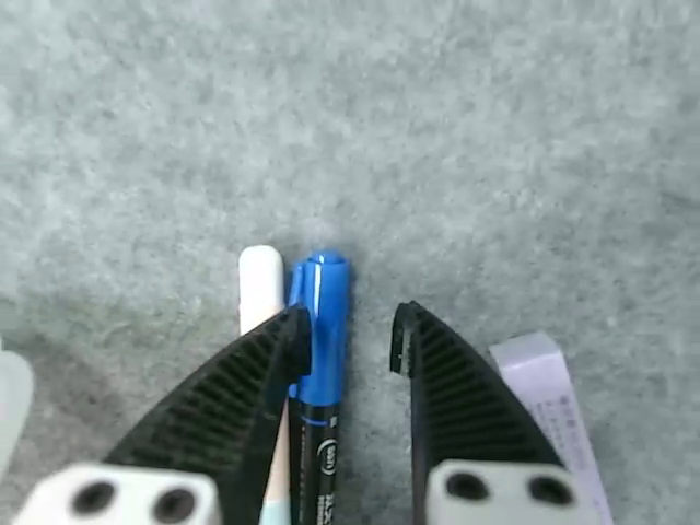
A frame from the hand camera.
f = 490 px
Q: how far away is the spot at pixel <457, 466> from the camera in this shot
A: about 78mm
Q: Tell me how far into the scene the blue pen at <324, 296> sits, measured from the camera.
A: about 124mm
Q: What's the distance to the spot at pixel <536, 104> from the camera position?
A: about 120mm
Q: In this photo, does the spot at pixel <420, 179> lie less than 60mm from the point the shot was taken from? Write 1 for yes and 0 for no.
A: 0
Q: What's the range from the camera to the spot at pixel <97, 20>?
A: about 124mm
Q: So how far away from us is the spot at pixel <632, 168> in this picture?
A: about 121mm
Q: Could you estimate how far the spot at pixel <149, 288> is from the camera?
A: about 137mm
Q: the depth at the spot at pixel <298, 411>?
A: about 130mm
